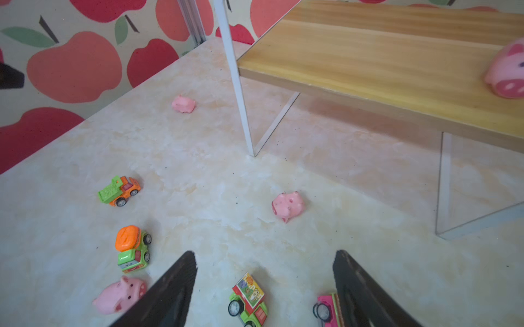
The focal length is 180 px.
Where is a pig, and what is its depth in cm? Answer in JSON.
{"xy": [288, 208], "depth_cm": 24.3}
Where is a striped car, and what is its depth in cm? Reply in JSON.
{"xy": [249, 300], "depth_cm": 19.4}
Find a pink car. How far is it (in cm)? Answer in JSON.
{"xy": [325, 310], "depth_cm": 18.2}
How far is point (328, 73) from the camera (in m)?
0.180
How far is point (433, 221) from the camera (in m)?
0.244
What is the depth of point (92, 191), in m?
0.328
